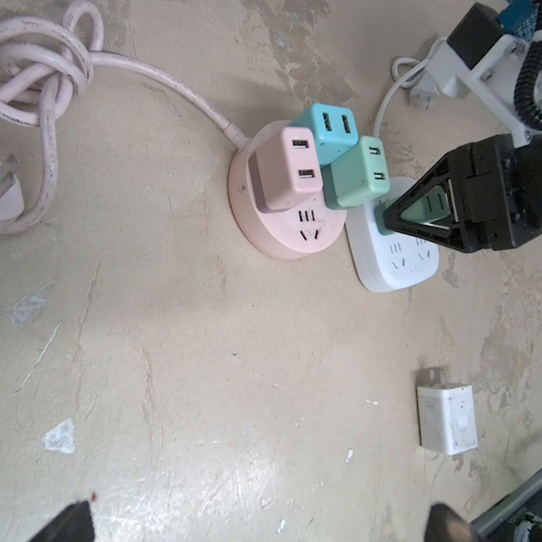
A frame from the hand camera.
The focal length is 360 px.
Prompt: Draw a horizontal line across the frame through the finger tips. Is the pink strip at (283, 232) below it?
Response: no

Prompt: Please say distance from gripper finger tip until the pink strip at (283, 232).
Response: about 19.4 centimetres

